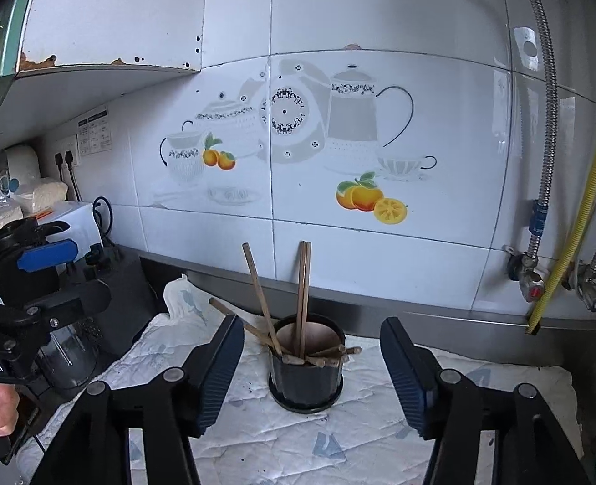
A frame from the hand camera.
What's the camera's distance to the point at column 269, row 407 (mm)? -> 357 mm
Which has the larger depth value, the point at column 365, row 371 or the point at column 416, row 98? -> the point at column 365, row 371
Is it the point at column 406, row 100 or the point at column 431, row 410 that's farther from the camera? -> the point at column 406, row 100
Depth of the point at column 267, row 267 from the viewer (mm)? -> 475 mm
